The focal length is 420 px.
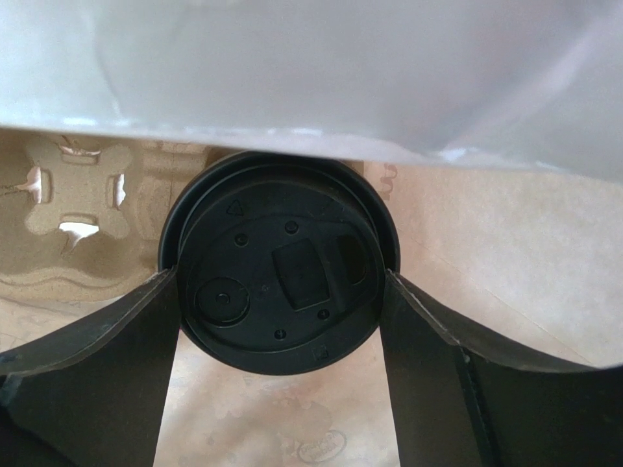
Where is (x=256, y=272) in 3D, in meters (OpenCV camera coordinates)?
(-0.019, 0.013, 0.139)

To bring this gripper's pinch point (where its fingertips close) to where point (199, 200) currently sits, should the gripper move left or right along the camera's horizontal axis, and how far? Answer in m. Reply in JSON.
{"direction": "left", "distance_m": 0.026}

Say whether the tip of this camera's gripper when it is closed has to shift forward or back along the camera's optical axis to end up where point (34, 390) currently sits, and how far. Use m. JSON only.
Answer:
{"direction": "back", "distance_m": 0.091}

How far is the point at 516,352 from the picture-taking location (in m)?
0.08

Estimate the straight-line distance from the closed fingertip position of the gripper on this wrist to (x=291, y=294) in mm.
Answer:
10

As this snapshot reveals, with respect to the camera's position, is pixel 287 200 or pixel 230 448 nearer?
pixel 287 200

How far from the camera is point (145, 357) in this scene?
0.353 ft

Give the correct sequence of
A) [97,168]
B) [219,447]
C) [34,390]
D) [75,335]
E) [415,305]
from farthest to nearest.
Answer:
1. [219,447]
2. [97,168]
3. [415,305]
4. [75,335]
5. [34,390]

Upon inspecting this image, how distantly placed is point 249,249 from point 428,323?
63mm

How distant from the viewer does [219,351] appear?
143 millimetres

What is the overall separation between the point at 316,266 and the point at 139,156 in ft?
0.37

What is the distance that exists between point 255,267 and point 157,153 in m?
0.09

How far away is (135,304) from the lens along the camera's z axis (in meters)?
0.11

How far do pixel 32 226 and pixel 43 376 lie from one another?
170mm

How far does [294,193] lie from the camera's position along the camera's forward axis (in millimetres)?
134

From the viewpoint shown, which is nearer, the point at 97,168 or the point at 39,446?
the point at 39,446

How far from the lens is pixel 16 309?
8.59 inches

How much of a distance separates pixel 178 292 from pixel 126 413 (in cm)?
5.3

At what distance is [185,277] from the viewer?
137 mm

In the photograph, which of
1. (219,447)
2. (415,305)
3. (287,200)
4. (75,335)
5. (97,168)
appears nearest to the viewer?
(75,335)

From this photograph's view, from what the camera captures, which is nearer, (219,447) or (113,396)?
(113,396)

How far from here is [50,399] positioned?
63 millimetres

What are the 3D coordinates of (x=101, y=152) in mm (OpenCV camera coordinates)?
(-101, -39, 192)

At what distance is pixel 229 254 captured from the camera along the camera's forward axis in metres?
0.14

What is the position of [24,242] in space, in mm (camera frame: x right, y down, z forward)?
(-144, 4, 197)

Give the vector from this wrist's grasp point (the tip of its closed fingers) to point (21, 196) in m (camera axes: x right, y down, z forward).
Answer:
(-0.128, -0.034, 0.042)
